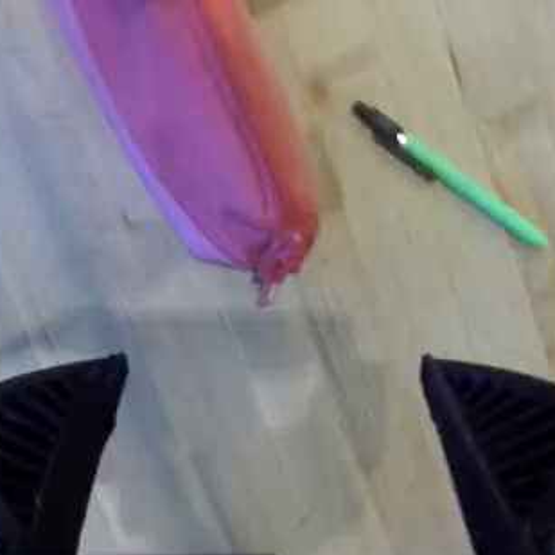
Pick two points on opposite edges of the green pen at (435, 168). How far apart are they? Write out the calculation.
True size ≈ 14.4 cm
Endpoints: (354, 109), (543, 247)
Apparent size = √((543 − 354)² + (247 − 109)²) = 234 px
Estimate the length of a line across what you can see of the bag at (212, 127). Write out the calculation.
True size ≈ 8.2 cm
Endpoints: (135, 163), (284, 95)
Apparent size = √((284 − 135)² + (163 − 95)²) = 164 px
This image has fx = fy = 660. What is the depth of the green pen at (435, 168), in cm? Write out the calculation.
Distance = focal length × true size / apparent size = 660 × 14.4 / 234 = 40.6 cm
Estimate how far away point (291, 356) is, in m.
0.383
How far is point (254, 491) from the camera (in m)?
0.386
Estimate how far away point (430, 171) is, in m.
0.385
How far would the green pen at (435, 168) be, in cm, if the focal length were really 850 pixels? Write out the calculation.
Distance = focal length × true size / apparent size = 850 × 14.4 / 234 = 52.3 cm
